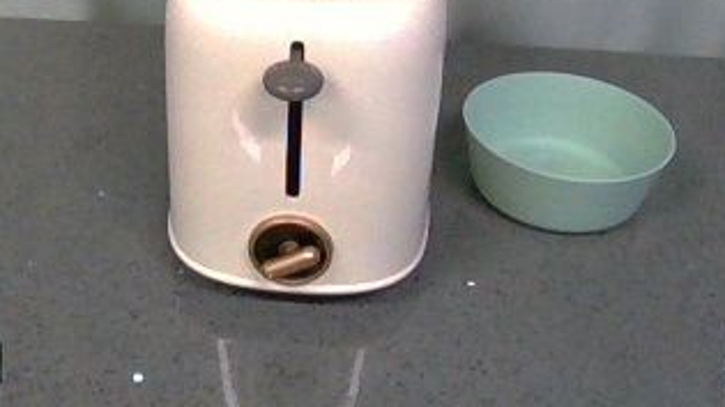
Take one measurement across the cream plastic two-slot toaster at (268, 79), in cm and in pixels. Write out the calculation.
Actual size ≈ 12.0 cm
Edges: (166, 79), (440, 79)
Size in pixels = 440 − 166 = 274 px
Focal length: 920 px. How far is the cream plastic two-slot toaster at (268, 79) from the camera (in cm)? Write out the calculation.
Distance = focal length × actual size / size in pixels = 920 × 12.0 / 274 = 40.3 cm
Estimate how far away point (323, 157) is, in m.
0.40
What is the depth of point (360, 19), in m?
0.38
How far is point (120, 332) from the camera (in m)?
0.44
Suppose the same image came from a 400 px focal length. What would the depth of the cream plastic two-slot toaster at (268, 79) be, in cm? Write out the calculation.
Distance = focal length × actual size / size in pixels = 400 × 12.0 / 274 = 17.5 cm
